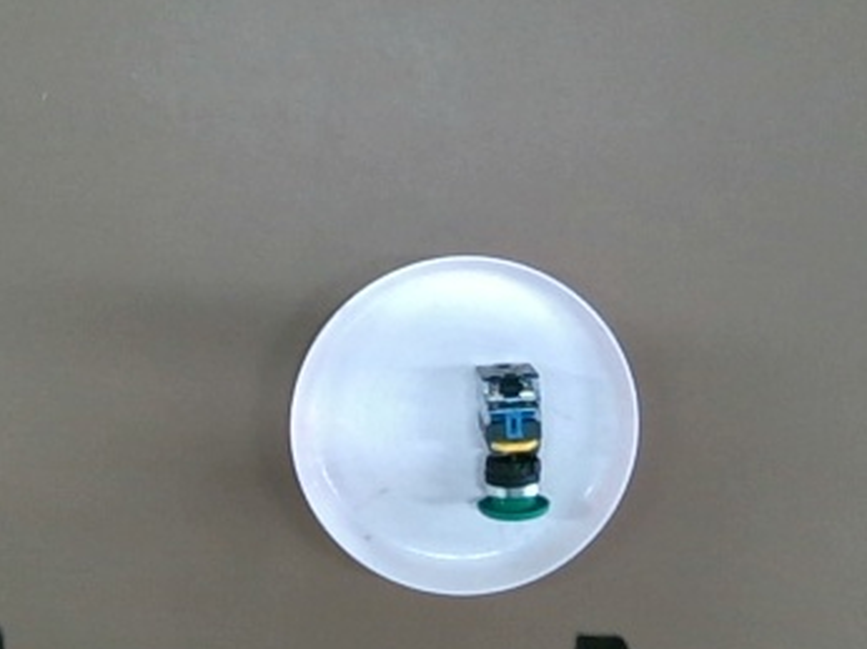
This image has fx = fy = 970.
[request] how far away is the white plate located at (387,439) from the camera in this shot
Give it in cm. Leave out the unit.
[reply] 53.3
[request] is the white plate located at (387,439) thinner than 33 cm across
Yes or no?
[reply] Yes.
